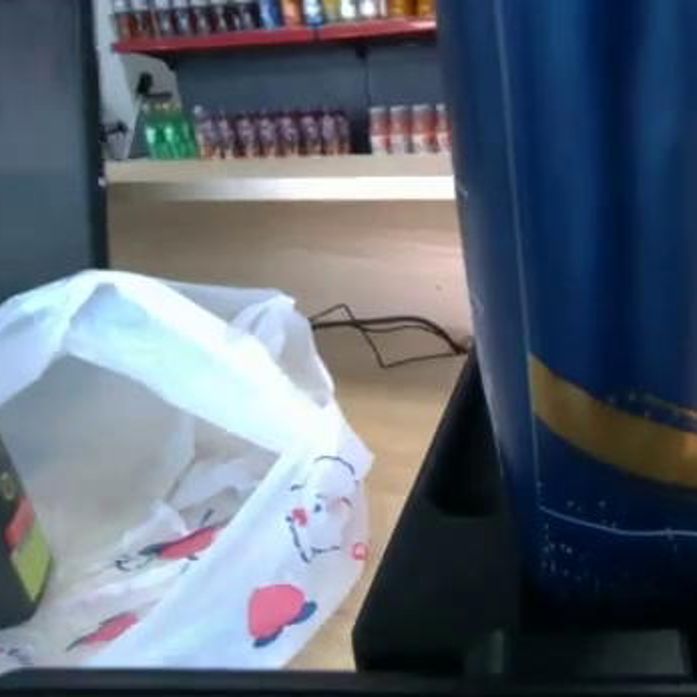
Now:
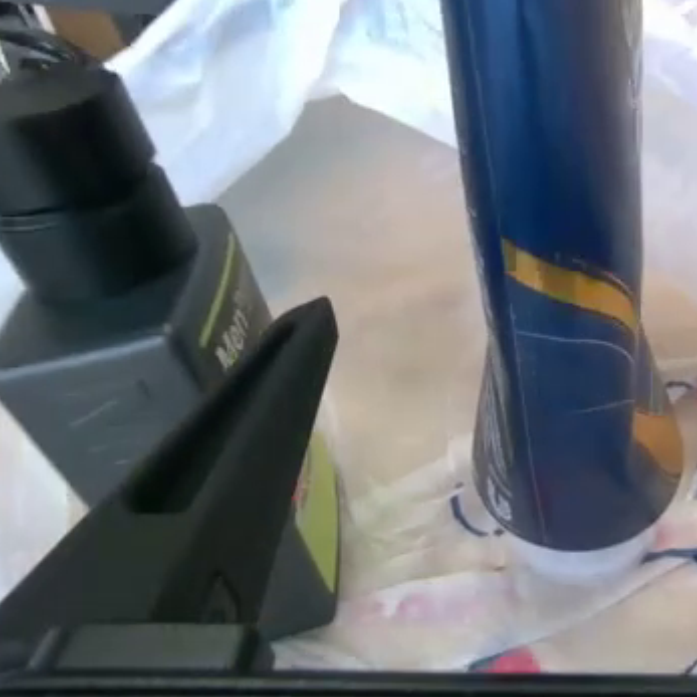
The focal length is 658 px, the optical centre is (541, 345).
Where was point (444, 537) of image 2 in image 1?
[106, 574]
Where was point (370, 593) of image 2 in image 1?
[55, 601]
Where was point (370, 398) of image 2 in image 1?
[81, 512]
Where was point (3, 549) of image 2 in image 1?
out of view
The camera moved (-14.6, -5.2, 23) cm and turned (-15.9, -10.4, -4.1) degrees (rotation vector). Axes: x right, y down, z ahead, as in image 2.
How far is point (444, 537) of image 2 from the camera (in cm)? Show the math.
In image 1: (106, 574)
Lens distortion: small
Corrected for the turn = (106, 574) rotated by (15.9, 10.4, 4.1) degrees = (269, 348)
Parallax in y = 348 - 537 = -189 px
Pixels from centre = 348 - 345 = 3 px
Depth = (focal length × move down - pixels from centre × move ahead) / parallax = (658 × (-5.2) - 3 × 23) / (-189) = (-3421.6 - 69) / (-189) = -3490.6 / (-189) = 18.5 cm
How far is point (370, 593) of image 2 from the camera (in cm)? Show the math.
In image 1: (55, 601)
Lens distortion: small
Corrected for the turn = (55, 601) rotated by (15.9, 10.4, 4.1) degrees = (231, 366)
Parallax in y = 366 - 593 = -227 px
Pixels from centre = 366 - 345 = 21 px
Depth = (focal length × move down - pixels from centre × move ahead) / parallax = (658 × (-5.2) - 21 × 23) / (-227) = (-3421.6 - 483) / (-227) = -3904.6 / (-227) = 17.2 cm
